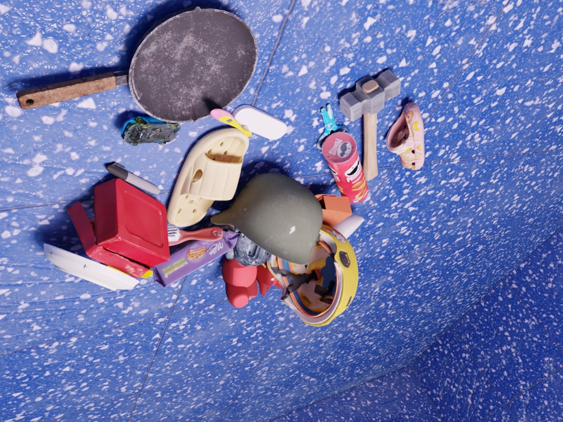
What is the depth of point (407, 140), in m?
1.18
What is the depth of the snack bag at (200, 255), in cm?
116.0
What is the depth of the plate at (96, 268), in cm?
98.9
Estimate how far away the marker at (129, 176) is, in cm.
96.6
